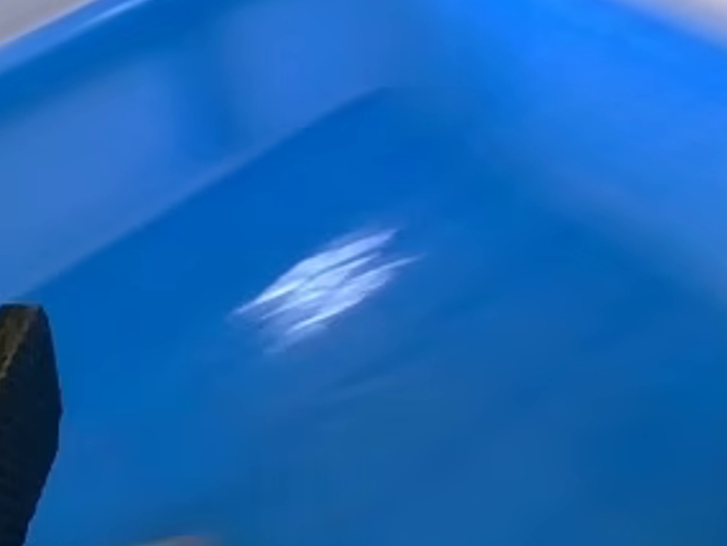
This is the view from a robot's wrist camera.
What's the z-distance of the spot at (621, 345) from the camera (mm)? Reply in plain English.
From the lens, the spot at (621, 345) is about 322 mm away.
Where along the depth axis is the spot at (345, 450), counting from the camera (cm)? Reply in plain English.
In this image, the depth of the spot at (345, 450) is roughly 31.2 cm.
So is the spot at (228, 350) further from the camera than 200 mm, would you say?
yes
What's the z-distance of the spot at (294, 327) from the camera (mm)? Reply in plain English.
The z-distance from the camera to the spot at (294, 327) is 347 mm.
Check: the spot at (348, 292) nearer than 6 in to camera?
no
